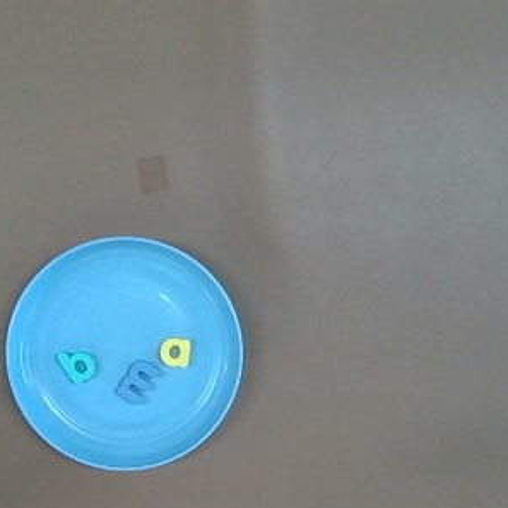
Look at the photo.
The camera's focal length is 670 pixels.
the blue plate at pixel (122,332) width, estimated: 19.7 centimetres
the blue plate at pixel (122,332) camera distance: 57.3 centimetres
